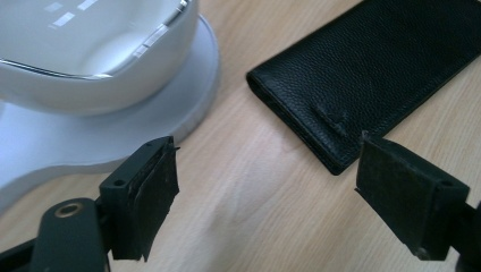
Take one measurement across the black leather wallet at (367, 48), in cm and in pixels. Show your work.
Real size ≈ 9.1 cm
Edges: (340, 16), (417, 106)
Size in pixels = √((417 − 340)² + (106 − 16)²) = 118 px
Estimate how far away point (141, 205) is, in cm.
7.1
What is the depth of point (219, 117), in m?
0.181
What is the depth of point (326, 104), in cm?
16.4
